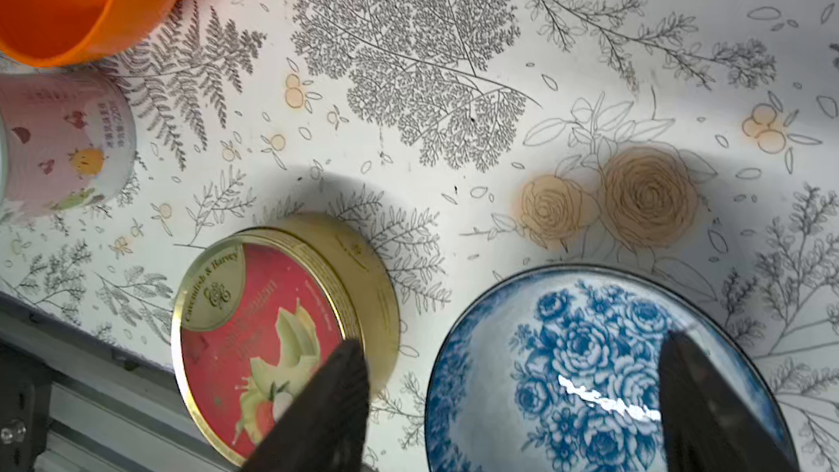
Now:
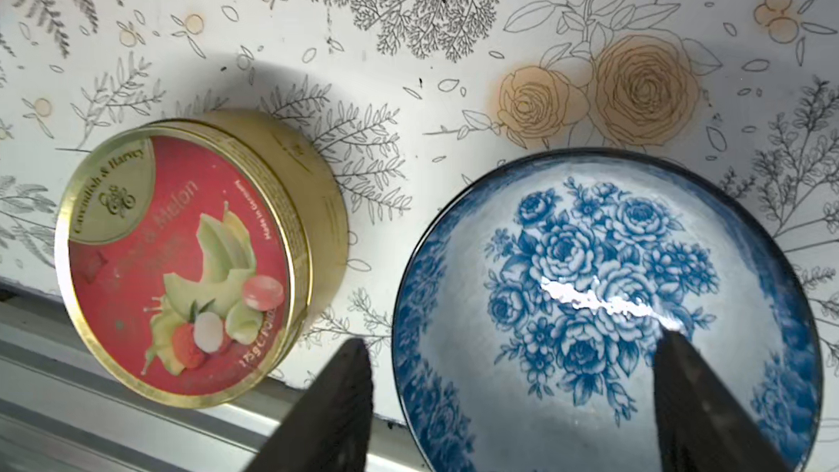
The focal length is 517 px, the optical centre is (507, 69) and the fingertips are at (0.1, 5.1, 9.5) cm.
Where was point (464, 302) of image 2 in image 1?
[492, 392]
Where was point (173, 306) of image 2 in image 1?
[257, 385]
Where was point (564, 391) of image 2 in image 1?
out of view
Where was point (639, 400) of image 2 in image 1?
out of view
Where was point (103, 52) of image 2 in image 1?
[210, 166]
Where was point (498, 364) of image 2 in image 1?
[525, 451]
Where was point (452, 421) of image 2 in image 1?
out of view
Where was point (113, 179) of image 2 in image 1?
[214, 276]
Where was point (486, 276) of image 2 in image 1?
[512, 367]
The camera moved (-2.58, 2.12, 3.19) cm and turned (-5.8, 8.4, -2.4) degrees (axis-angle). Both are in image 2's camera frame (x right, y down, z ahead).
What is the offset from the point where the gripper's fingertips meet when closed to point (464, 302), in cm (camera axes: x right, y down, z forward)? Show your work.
In image 1: (492, 392)
Lens distortion: small
Without the rotation = (492, 392) rotated by (5.8, -8.4, 2.4) degrees = (406, 325)
Parallax in x = 406 − 464 = -58 px
Pixels from centre = 406 − 507 = -101 px
Depth = (focal length × move right − pixels from centre × move ahead) / parallax = (517 × (-2.58) − (-101) × 3.19) / (-58) = (-1333.86 − (-322.19)) / (-58) = -1011.67 / (-58) = 17.4 cm
Right of the camera ≈ -1.4 cm
Down from the camera ≈ 7.3 cm
Offset = (right, down, depth) − fingertips = (-1.4, 7.3, 17.4) − (0.1, 5.1, 9.5) = (-1.5, 2.2, 7.9) cm
Between the fingers? no
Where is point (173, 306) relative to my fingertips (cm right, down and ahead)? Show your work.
In image 1: (257, 385)
Lens distortion: small, but non-square pixels can throw off triangulation
Depth ≈ 18.6 cm
Right of the camera ≈ -12.1 cm
Down from the camera ≈ 8.0 cm
Offset = (right, down, depth) − fingertips = (-12.1, 8.0, 18.6) − (0.1, 5.1, 9.5) = (-12.2, 2.9, 9.1) cm
Between the fingers? no
